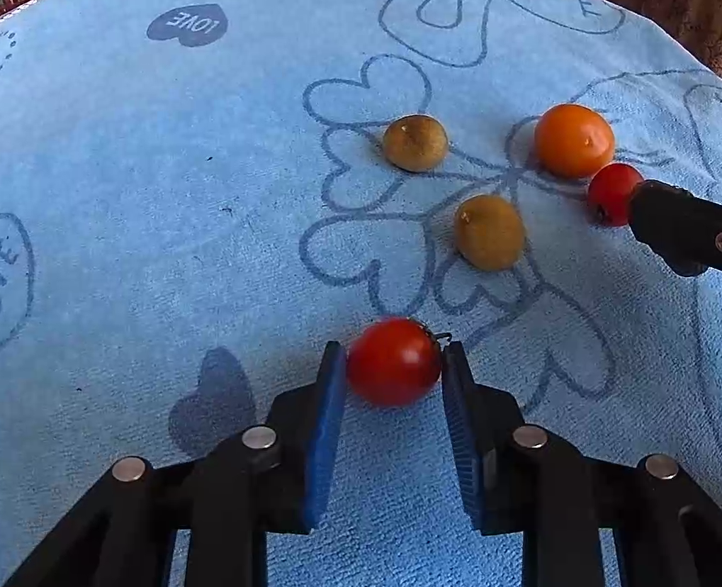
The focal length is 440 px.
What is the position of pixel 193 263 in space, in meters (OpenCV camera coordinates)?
(-0.065, -0.011, 0.160)

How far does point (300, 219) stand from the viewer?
6.80 inches

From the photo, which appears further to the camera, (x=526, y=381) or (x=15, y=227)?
(x=15, y=227)

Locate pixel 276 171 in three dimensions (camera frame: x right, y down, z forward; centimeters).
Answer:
(-3.8, -5.3, 18.6)

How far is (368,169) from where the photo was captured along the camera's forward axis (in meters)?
0.188

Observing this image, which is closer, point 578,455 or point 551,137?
point 578,455

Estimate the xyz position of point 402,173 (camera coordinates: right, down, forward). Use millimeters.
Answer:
(18, -53, 187)

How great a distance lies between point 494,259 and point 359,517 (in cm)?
9.8

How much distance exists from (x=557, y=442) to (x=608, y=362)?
0.287 feet

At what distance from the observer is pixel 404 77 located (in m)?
0.225

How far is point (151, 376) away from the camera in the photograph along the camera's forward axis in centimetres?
13.6

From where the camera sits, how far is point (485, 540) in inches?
4.43

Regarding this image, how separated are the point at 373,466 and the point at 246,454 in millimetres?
60

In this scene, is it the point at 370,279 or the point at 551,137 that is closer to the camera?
the point at 370,279

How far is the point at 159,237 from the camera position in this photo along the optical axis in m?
0.166

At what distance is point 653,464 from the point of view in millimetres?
63

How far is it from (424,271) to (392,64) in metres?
0.144

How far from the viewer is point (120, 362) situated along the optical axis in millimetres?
138

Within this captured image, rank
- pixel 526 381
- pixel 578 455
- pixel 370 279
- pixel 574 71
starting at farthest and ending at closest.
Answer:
pixel 574 71 → pixel 370 279 → pixel 526 381 → pixel 578 455

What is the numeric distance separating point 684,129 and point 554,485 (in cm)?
27.0

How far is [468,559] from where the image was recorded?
110mm

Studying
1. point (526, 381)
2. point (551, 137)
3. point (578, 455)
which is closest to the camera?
point (578, 455)

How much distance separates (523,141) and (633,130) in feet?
0.294
